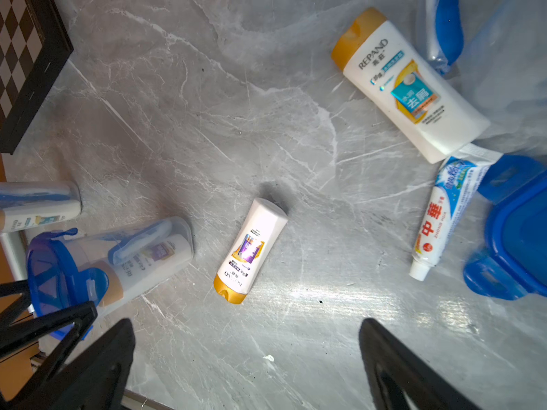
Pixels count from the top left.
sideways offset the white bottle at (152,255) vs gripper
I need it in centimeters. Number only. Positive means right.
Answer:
-10
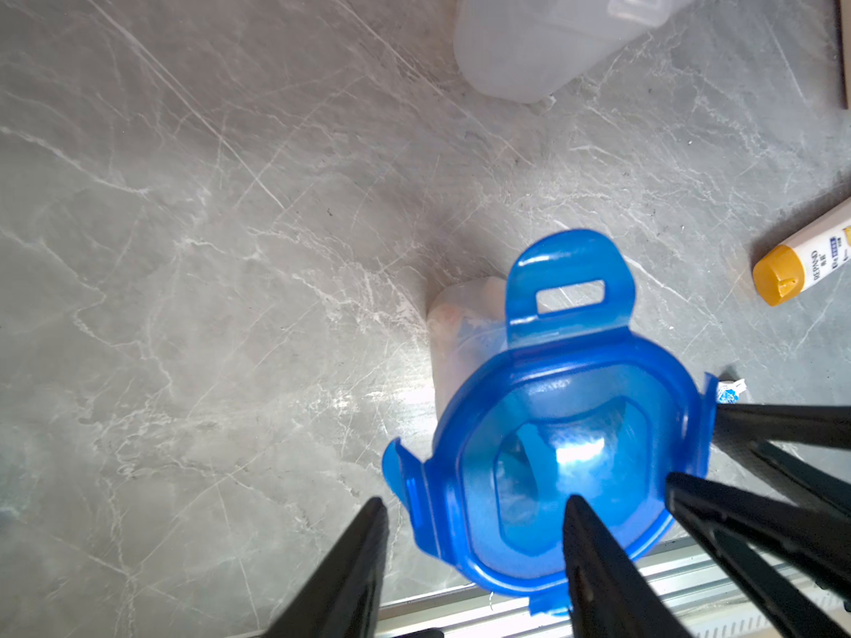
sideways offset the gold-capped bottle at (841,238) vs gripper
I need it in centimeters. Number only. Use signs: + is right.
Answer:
25
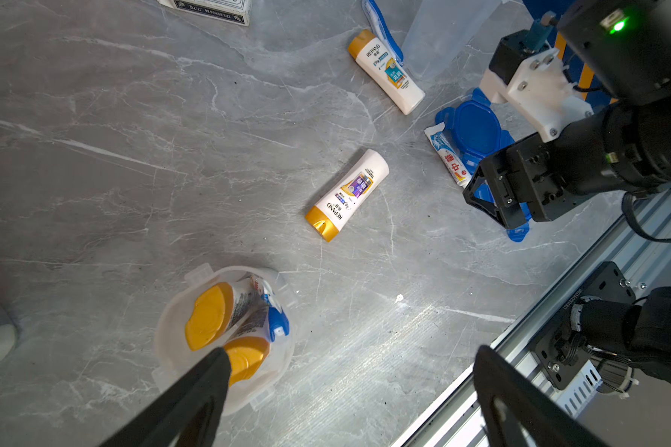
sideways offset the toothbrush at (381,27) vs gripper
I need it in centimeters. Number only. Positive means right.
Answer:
4
